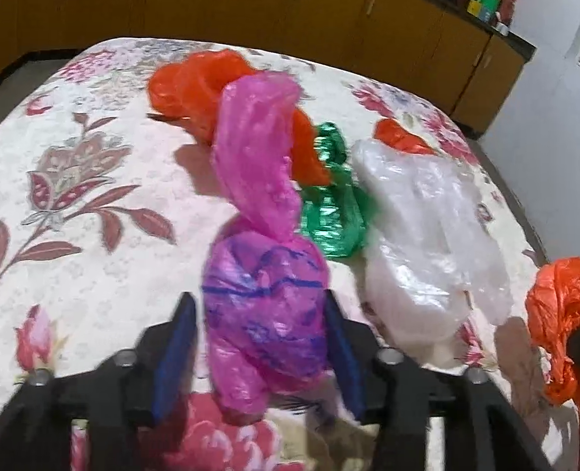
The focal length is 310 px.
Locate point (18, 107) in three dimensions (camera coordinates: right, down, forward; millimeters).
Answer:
(-264, -126, 191)

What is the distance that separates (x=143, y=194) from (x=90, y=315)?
0.274 ft

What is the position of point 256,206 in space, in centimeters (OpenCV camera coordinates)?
(-1.3, -1.1, 11.5)

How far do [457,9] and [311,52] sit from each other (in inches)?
35.91

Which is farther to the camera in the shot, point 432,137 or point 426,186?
point 432,137

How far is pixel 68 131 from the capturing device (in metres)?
0.19

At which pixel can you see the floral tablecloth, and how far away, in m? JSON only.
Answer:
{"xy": [27, 209], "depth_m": 0.138}

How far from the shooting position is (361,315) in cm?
16.4

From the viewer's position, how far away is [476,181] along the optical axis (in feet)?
1.02

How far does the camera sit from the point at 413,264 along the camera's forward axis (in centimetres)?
13.8

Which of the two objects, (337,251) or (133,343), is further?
(337,251)

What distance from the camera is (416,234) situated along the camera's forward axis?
5.49 inches

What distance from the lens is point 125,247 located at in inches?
5.79

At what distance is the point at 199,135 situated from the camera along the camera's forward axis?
22.2 centimetres

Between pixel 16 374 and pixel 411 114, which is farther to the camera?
pixel 411 114

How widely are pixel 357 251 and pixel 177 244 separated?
4.25 inches

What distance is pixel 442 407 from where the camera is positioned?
0.07m

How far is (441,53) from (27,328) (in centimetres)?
195.6
